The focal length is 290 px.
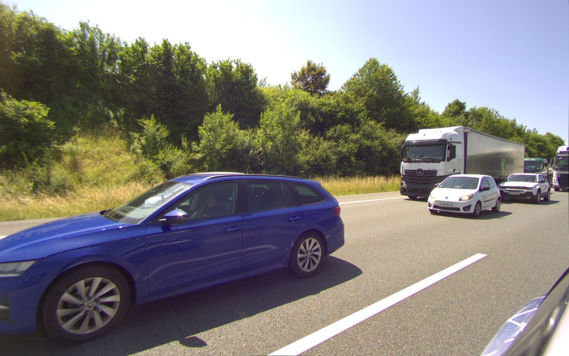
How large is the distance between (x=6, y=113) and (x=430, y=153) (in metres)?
22.0

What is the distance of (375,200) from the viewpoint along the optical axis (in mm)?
15405

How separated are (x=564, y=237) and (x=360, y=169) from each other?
62.8 feet

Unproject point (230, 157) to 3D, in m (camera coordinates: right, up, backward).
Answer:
(-3.90, 1.24, -22.70)

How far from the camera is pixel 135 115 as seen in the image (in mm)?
21949

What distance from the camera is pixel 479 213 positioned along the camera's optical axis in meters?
10.2

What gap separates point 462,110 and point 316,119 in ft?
136

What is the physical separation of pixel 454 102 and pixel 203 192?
66002 mm

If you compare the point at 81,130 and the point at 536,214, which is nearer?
the point at 536,214

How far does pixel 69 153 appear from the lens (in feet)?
52.9

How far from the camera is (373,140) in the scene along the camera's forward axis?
2903cm

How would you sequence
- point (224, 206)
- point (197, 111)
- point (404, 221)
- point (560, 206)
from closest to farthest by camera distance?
point (224, 206), point (404, 221), point (560, 206), point (197, 111)

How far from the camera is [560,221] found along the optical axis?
934cm

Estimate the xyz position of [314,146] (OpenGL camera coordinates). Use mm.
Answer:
(2734, 2196, -24046)

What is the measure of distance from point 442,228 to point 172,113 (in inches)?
794

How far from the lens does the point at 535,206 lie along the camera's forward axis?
13470mm

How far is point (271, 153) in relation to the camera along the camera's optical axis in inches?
805

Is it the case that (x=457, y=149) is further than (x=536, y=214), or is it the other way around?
(x=457, y=149)

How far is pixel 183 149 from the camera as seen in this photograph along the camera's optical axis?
58.7ft

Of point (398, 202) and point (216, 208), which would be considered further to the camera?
point (398, 202)

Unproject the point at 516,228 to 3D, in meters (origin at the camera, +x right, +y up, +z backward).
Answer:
(6.44, -1.41, -8.05)

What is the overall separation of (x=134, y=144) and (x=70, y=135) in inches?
139

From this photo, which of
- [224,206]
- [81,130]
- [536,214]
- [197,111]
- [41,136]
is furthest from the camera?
[197,111]
